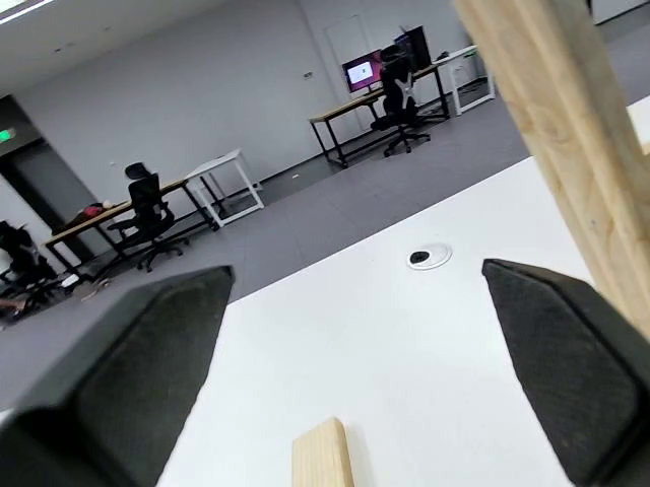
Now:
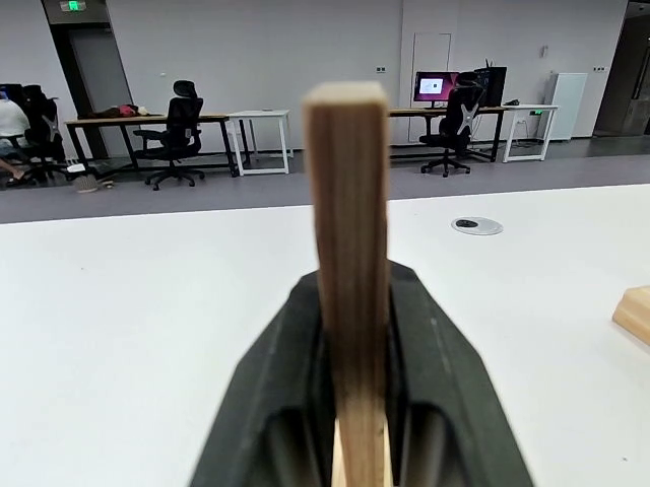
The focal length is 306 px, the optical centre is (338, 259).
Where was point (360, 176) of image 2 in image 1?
moved
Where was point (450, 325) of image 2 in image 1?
on the gripper
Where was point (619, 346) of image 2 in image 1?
hidden
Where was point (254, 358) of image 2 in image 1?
on the gripper
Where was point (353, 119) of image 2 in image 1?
moved
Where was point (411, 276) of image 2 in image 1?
on the gripper
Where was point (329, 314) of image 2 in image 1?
on the gripper
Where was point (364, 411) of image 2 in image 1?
out of view
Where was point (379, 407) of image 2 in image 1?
out of view
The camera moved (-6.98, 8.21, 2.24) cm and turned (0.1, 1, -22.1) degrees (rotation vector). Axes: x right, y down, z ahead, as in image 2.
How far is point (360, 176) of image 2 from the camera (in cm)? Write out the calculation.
Same point in image 1: it moved, so can't triangulate
Depth: about 5.1 cm
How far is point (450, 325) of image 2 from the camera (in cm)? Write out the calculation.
Same point in image 1: it moves with the camera, so can't triangulate
Depth: about 6.5 cm
